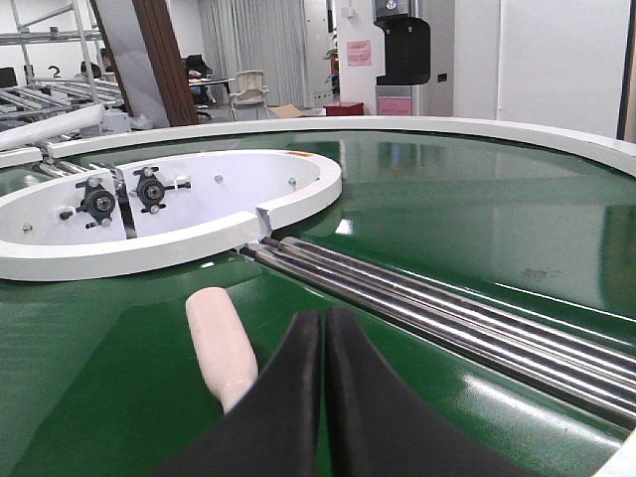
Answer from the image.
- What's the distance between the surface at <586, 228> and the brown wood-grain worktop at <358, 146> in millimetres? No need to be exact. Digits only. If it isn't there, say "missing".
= missing
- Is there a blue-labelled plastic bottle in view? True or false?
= False.
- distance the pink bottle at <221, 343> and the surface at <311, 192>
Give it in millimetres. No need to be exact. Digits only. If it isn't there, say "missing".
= 448
